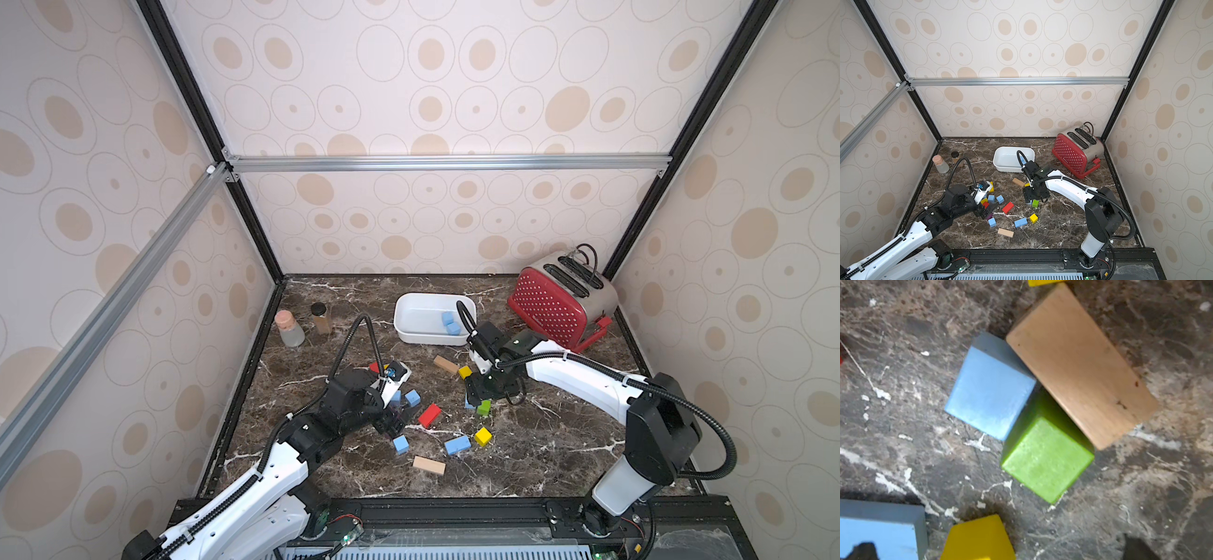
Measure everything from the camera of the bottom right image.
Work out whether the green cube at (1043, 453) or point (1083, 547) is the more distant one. Point (1083, 547).
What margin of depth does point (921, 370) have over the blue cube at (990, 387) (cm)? Approx. 3.1 cm.
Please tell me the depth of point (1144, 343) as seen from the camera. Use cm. Approx. 15.2 cm.
